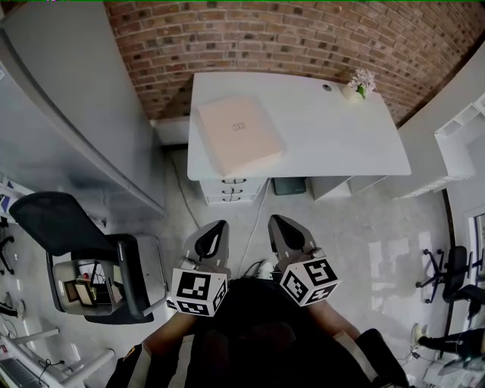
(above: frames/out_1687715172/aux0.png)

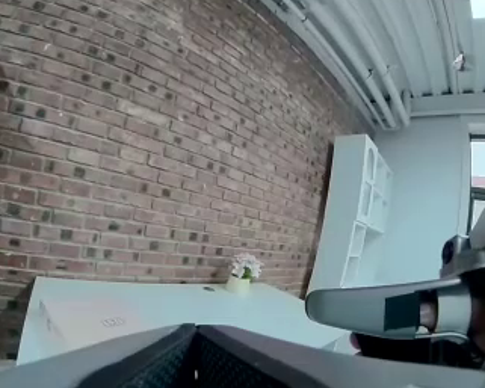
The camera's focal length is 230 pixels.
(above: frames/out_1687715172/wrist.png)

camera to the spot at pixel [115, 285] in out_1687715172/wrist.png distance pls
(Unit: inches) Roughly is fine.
Around 29 inches
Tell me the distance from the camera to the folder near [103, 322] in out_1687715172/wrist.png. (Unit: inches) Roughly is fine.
Around 15 inches
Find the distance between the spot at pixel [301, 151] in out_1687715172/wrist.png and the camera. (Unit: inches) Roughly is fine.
Around 64 inches
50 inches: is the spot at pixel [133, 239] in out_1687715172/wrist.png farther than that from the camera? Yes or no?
No
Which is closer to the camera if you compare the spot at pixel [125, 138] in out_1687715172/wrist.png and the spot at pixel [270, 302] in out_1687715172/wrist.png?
The spot at pixel [125, 138] in out_1687715172/wrist.png
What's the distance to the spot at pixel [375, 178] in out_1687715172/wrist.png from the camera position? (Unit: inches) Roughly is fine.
Around 74 inches
